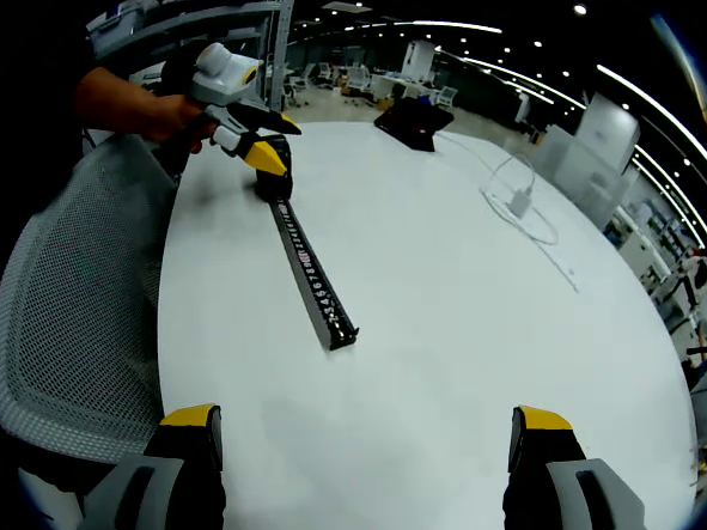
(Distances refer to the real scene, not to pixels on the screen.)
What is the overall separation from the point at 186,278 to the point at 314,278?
0.478 ft

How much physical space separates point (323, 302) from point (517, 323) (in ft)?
0.752

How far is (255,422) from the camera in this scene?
154mm

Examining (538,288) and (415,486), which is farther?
(538,288)

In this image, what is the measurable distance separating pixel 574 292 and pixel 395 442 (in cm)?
40.2

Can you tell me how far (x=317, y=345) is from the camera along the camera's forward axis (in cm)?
20.8

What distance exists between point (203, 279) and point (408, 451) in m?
0.253

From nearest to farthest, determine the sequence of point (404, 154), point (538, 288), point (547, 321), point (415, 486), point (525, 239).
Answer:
1. point (415, 486)
2. point (547, 321)
3. point (538, 288)
4. point (525, 239)
5. point (404, 154)

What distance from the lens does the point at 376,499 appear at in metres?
0.124

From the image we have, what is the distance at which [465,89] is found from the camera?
4.065 m

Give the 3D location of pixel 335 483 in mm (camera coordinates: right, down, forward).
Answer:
(-16, 155, 131)

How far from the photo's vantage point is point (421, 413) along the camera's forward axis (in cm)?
17.6

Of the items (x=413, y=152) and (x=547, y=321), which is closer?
(x=547, y=321)

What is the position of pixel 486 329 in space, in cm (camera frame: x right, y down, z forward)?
(14.5, 6.9, 24.3)

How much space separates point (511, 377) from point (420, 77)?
5725mm

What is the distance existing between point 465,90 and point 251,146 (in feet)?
19.124

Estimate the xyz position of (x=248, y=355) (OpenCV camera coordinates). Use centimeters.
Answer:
(-9.0, 7.5, 19.1)

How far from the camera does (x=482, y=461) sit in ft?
0.479

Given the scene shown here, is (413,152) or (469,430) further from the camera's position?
(413,152)

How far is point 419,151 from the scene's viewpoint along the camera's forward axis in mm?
578

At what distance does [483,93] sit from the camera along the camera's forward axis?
4.022 m

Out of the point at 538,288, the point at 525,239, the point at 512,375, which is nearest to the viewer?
the point at 512,375

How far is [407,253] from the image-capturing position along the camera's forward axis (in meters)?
0.304
